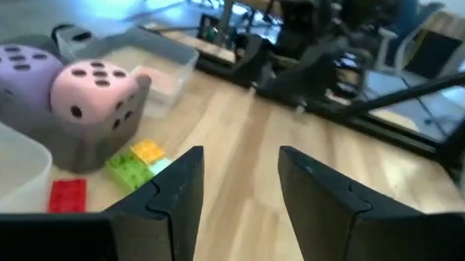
(1) If each half of the frame held a separate inventory, which half's inventory, right or left, would contain the purple die near (x=17, y=69)?
Solution: left
(2) If something struck the yellow block near (x=146, y=149) on its right as seen in the photo, would the yellow block near (x=146, y=149) move toward the middle or the edge of the frame?
Solution: the edge
(3) If the arm adds an item to the right end of the row formed by the pink die near (x=94, y=87) and the purple die near (x=17, y=69), which one does it go next to, the pink die near (x=94, y=87) or the purple die near (x=17, y=69)?
Solution: the pink die
(4) If you pan a magnifier downward starting at the photo's top edge, which of the pink die near (x=94, y=87) or the yellow block near (x=146, y=149) does it pass over first?
Solution: the pink die
(5) If only the pink die near (x=94, y=87) can be moved, which way, right or left, should it go in the camera image to line up with the gripper?
Solution: right
(6) Which side of centre would the yellow block near (x=146, y=149) appear on in a copy of this photo wrongly mirrored left-to-right once, left or right?
Solution: right
